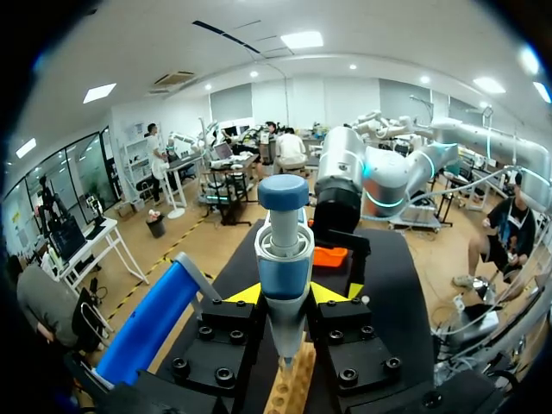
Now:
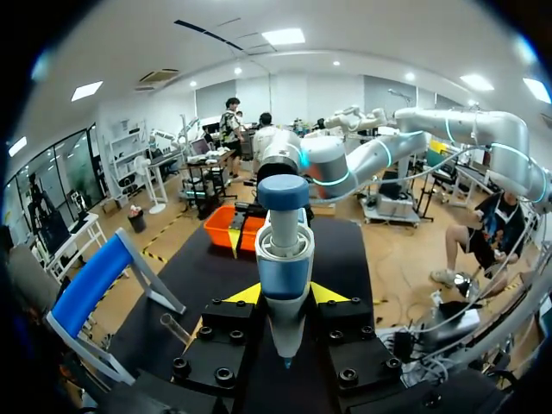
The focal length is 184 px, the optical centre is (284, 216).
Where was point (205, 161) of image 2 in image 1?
[231, 166]
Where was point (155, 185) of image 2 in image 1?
[173, 188]
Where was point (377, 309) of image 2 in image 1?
hidden
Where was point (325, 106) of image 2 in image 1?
[341, 110]
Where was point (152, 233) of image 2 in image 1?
[172, 238]
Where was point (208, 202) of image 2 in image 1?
[230, 207]
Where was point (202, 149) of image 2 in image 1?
[225, 154]
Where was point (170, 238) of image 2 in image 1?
[192, 244]
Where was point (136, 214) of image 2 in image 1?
[155, 219]
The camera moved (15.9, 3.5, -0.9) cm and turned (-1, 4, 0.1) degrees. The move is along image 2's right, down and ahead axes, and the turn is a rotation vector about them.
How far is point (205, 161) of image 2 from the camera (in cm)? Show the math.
Same point in image 1: (231, 166)
Lens distortion: too large to triangulate
Depth: about 190.0 cm
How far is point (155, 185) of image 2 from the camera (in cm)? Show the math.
Same point in image 1: (173, 188)
Lens distortion: too large to triangulate
Depth: about 359.2 cm
